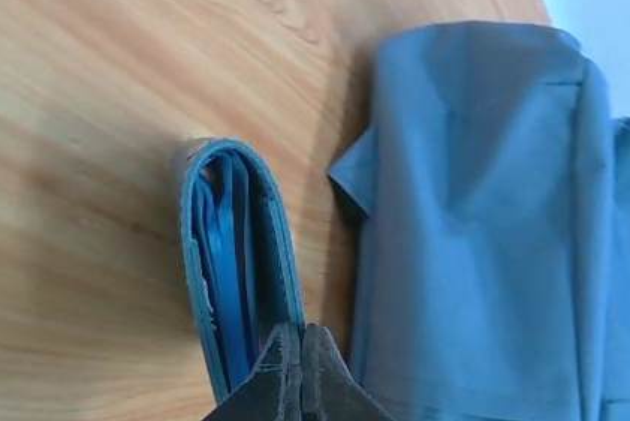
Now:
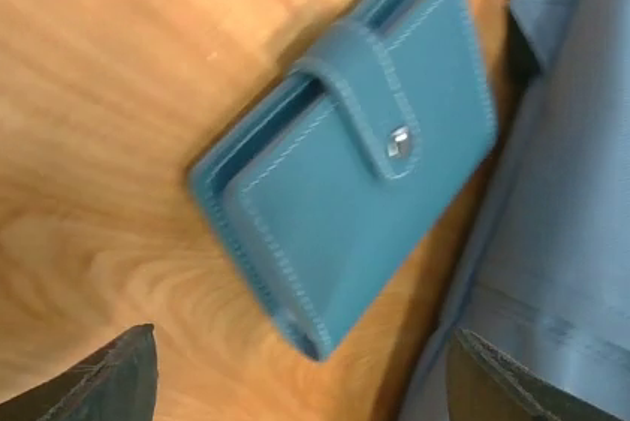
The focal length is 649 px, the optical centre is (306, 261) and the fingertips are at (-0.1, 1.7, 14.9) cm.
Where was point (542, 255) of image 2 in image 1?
[403, 360]
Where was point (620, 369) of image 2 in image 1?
out of view
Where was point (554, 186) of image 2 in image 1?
[397, 304]
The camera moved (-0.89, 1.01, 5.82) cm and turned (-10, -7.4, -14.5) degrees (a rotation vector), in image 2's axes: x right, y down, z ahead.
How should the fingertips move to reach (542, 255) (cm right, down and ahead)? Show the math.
In image 1: (403, 360)
Lens distortion: small
With the camera's turn undone = (403, 360) rotated by (10, 7.4, 14.5) degrees = (474, 280)
Parallax in x = 474 - 542 = -68 px
Pixels from centre = 474 - 306 = 168 px
Depth = (focal length · move right - pixels from centre · move ahead) / parallax = (649 · (-0.89) - 168 · 5.82) / (-68) = (-577.61 - 977.76) / (-68) = -1555.37 / (-68) = 22.9 cm
Right of the camera = (x - centre x) · depth / focal length = (542 - 306) · 22.9 / 649 = 8.3 cm
Down from the camera = (y - centre y) · depth / focal length = (255 - 261) · 22.9 / 649 = -0.2 cm
Offset = (right, down, depth) - fingertips = (8.3, -0.2, 22.9) - (-0.1, 1.7, 14.9) = (8.4, -1.9, 8.0) cm
Between the fingers? no
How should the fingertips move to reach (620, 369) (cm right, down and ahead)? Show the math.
In image 1: out of view, so can't triangulate
Depth by eye ≈ 20.9 cm
Right of the camera = (x - centre x) · depth / focal length = (620 - 306) · 20.9 / 649 = 10.1 cm
Down from the camera = (y - centre y) · depth / focal length = (369 - 261) · 20.9 / 649 = 3.5 cm
Offset = (right, down, depth) - fingertips = (10.1, 3.5, 20.9) - (-0.1, 1.7, 14.9) = (10.2, 1.8, 6.0) cm
Between the fingers? no
